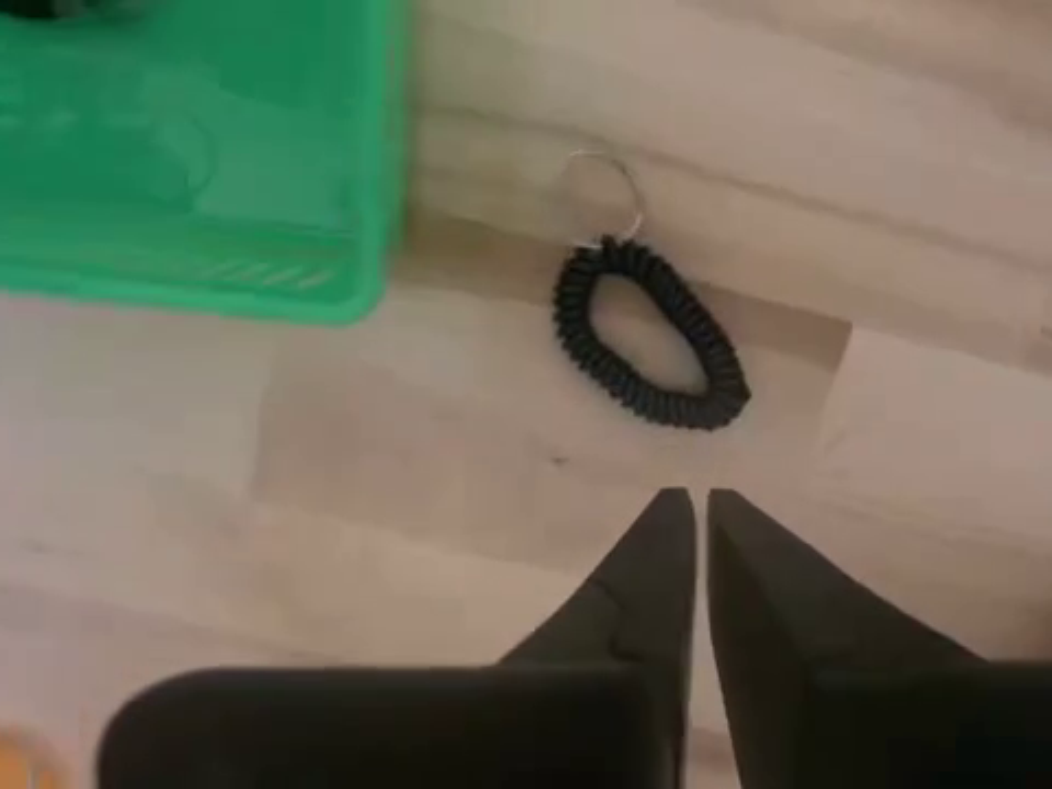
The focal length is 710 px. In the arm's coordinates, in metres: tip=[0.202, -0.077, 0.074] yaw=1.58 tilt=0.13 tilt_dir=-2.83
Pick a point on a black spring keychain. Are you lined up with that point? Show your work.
Black spring keychain: at (649, 332)
Where the gripper would land: (686, 393)
Error right in the image ≈ -0.010 m
Error up in the image ≈ 0.016 m
Image right, in the arm's axes = (cos(yaw), sin(yaw)) = (cos(1.58), sin(1.58)) = (-0.009, 1.000)
Image up, in the arm's axes = (-sin(yaw), cos(yaw)) = (-1.000, -0.009)
Move = error right × image right + error up × image up = -0.010 × (-0.009, 1.000) + 0.016 × (-1.000, -0.009) = (-0.016, -0.010) m
New position = tip + move = (0.202, -0.077) + (-0.016, -0.010) = (0.186, -0.087) m
Distance to move = √((-0.016)² + (-0.010)²) = 0.019 m
Lined up (within 0.02 m)? 0.019 < 0.02, so yes
